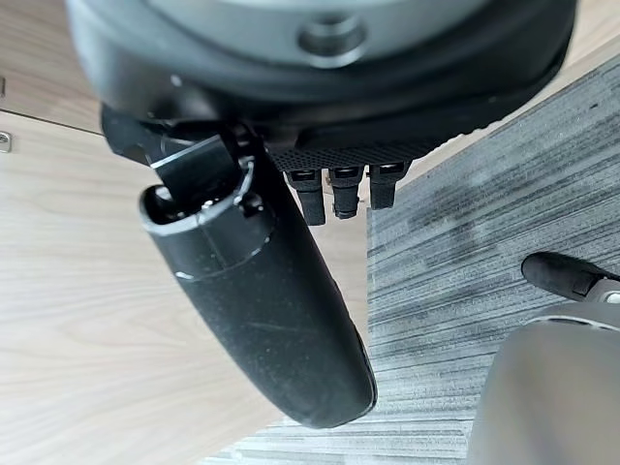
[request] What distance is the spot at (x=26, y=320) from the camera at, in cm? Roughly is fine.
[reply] 28 centimetres.
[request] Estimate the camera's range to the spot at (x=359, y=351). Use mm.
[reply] I'd estimate 81 millimetres.
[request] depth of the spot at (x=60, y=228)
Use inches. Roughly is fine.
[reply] Depth: 12 inches.
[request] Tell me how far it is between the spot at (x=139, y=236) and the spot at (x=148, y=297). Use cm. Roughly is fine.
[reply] About 7 centimetres apart.
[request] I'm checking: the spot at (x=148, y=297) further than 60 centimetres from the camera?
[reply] Nope
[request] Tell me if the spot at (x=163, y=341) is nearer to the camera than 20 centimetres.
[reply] Nope
